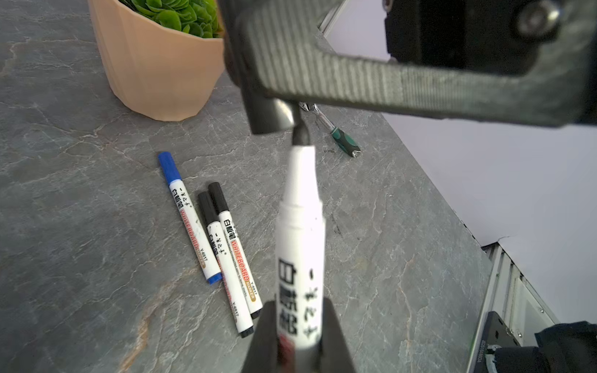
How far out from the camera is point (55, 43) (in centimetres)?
26.1

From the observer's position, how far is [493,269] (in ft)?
1.77

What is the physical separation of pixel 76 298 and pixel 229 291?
0.11 metres

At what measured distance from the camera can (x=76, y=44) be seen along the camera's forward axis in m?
0.27

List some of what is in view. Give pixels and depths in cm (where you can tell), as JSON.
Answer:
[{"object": "short black plastic pen cap", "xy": [270, 116]}, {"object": "slim white marker pen", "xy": [299, 226], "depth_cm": 6.1}, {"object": "peach plastic pot", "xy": [149, 67], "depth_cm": 21.3}, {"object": "blue-capped pen", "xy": [189, 214], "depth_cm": 24.1}]

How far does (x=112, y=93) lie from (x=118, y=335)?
233 millimetres

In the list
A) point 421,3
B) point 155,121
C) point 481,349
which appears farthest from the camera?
point 481,349

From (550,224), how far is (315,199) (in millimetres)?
715

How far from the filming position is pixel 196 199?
0.27 meters

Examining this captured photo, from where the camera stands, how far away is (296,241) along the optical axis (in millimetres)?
62

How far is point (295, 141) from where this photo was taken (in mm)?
64

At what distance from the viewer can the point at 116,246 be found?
21.0cm

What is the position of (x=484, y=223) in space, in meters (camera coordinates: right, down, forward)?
(0.448, 0.084, 0.612)

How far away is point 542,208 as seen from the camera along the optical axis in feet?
1.76

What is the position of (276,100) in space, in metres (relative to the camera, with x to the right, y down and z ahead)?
(-0.005, -0.019, 0.056)

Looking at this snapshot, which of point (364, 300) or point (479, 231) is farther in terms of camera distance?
point (479, 231)

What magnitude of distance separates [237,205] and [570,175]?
0.64 metres

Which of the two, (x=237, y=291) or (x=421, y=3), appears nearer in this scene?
(x=421, y=3)
